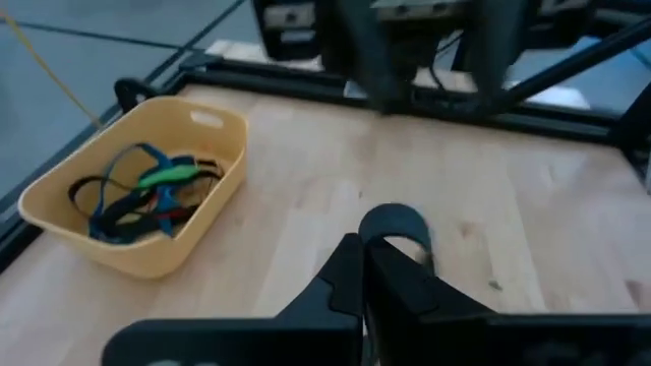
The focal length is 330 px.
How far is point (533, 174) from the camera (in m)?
0.453
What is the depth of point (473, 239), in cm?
37.1
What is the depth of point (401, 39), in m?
0.194
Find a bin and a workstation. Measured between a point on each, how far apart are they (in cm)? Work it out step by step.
Bin: at (186, 127), depth ≈ 41.3 cm
Workstation: at (532, 203), depth ≈ 41.3 cm
Offset in the image plane ≈ 44.7 cm
Depth offset = 41.3 - 41.3 = 0.0 cm
Total distance = √(offset in the image plane² + depth offset²) = √(44.7² + 0.0²) = 44.7 cm
